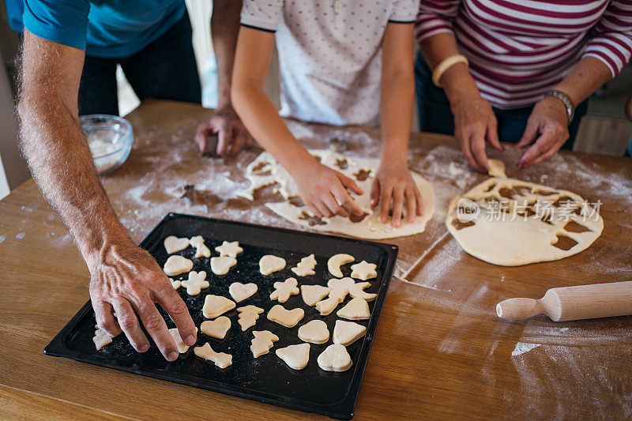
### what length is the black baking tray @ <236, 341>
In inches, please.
19.4 inches.

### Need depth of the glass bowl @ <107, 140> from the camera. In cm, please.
145.5 centimetres.

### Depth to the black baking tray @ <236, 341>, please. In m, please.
0.979 metres.

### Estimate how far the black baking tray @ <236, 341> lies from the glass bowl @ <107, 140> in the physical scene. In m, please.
0.683 metres.

